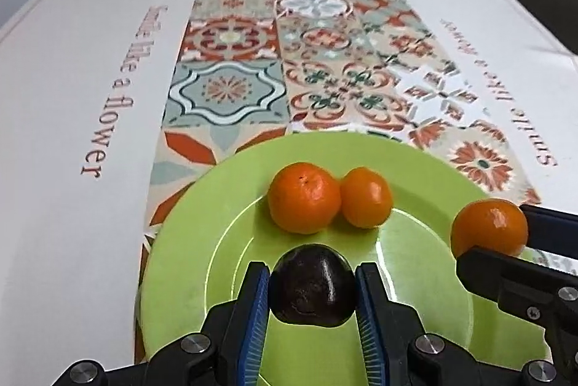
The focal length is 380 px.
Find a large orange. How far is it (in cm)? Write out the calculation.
Location: (304, 193)
Edges: (267, 198), (340, 198)
Apparent size = 340 - 267 = 73 px
Actual size: about 4.0 cm
Depth = focal length * actual size / apparent size = 380 * 4.0 / 73 = 20.8 cm
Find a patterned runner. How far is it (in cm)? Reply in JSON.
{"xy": [300, 37], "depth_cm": 37.8}
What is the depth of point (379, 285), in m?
0.106
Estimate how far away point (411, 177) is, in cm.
24.0
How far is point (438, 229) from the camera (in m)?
0.226
